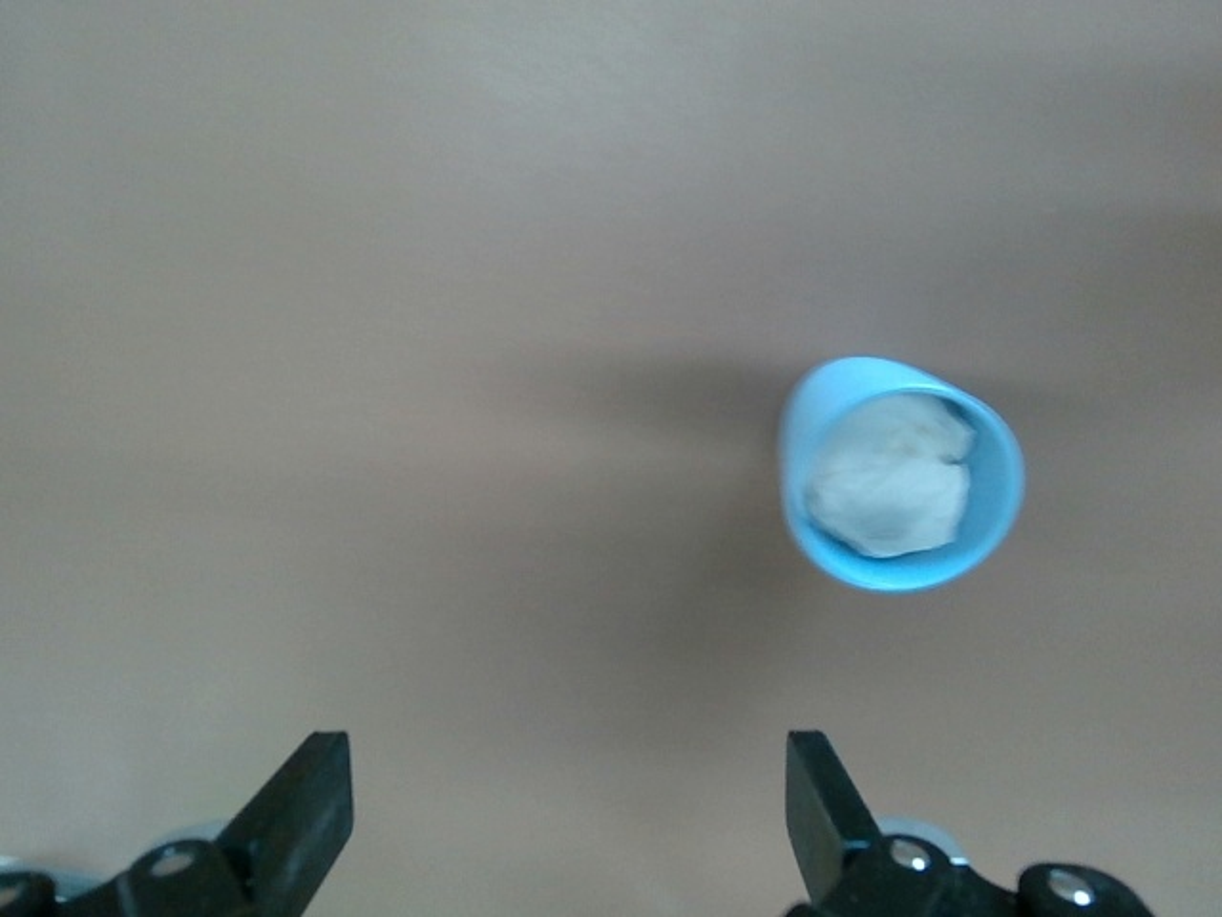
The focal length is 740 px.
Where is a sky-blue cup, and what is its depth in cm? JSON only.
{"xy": [816, 411], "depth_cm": 28.7}
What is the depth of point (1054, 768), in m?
0.408
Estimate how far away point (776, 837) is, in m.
0.445
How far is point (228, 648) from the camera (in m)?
0.434
